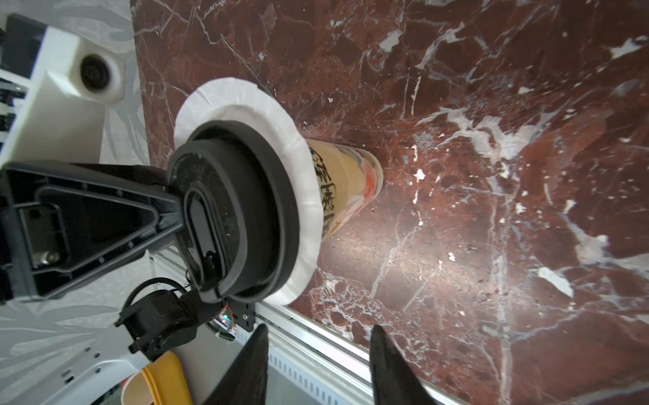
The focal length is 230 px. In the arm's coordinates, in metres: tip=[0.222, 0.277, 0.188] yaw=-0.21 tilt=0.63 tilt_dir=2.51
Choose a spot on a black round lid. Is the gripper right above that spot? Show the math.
Black round lid: pixel (246, 210)
Spot straight below the gripper: (412, 223)
Error right in the image ≈ -0.030 m
Error up in the image ≈ 0.047 m
Image right, in the arm's axes = (cos(yaw), sin(yaw)) = (cos(-0.21), sin(-0.21)) = (0.978, -0.208)
Image up, in the arm's axes = (-sin(yaw), cos(yaw)) = (0.208, 0.978)
Move = error right × image right + error up × image up = -0.030 × (0.978, -0.208) + 0.047 × (0.208, 0.978) = (-0.020, 0.052) m
Target = tip + move = (0.222, 0.277) + (-0.020, 0.052) = (0.202, 0.329) m
Length of the move = √((-0.020)² + 0.052²) = 0.056 m
Lined up (within 0.02 m)? 0.056 ≥ 0.02, so no
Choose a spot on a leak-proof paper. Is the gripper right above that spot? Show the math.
Leak-proof paper: pixel (246, 95)
Spot straight below the gripper: (412, 223)
Error right in the image ≈ -0.048 m
Error up in the image ≈ 0.093 m
Image right, in the arm's axes = (cos(yaw), sin(yaw)) = (cos(-0.21), sin(-0.21)) = (0.978, -0.208)
Image up, in the arm's axes = (-sin(yaw), cos(yaw)) = (0.208, 0.978)
Move = error right × image right + error up × image up = -0.048 × (0.978, -0.208) + 0.093 × (0.208, 0.978) = (-0.028, 0.101) m
Target = tip + move = (0.222, 0.277) + (-0.028, 0.101) = (0.194, 0.378) m
Length of the move = √((-0.028)² + 0.101²) = 0.105 m
Lined up (within 0.02 m)? 0.105 ≥ 0.02, so no
